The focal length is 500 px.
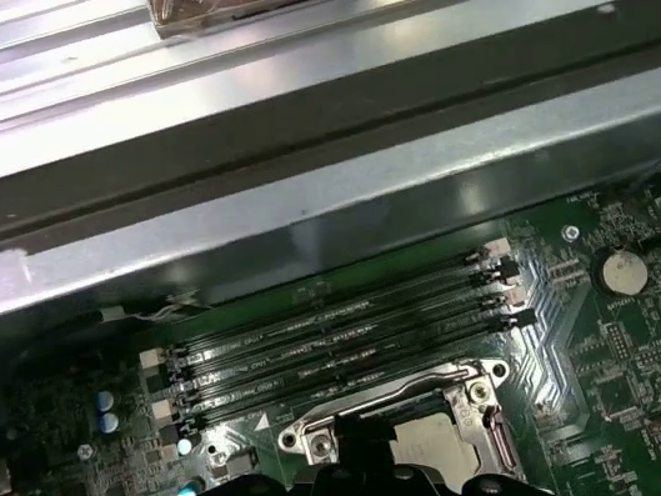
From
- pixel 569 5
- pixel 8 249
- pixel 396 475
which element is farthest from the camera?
pixel 569 5

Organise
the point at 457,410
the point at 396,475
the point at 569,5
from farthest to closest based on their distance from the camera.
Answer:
the point at 569,5 > the point at 457,410 > the point at 396,475

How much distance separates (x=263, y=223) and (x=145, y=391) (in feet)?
0.563

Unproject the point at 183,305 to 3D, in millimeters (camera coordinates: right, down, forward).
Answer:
(-61, 24, 204)

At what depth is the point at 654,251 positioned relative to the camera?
0.731ft

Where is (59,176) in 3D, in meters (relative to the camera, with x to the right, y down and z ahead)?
(-0.039, -0.010, 0.071)

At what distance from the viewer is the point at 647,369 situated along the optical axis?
21.5cm

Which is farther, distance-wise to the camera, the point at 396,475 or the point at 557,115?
the point at 396,475

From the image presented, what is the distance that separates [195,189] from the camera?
0.071 metres

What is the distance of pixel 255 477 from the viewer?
0.360 feet

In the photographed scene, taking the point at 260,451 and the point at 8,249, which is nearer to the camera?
the point at 8,249

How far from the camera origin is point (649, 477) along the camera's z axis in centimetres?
20.7

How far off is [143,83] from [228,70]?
1.76 inches

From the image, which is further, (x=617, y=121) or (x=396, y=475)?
(x=396, y=475)

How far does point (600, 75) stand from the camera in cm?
7.6

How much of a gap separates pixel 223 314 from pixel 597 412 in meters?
0.169

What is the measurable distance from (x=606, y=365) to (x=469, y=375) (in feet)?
0.205

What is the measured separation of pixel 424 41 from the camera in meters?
0.262

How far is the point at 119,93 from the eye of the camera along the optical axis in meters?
0.257

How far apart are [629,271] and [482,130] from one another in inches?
7.11

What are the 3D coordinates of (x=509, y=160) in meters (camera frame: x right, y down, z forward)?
(0.027, -0.013, 0.076)

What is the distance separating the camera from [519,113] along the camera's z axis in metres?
0.074
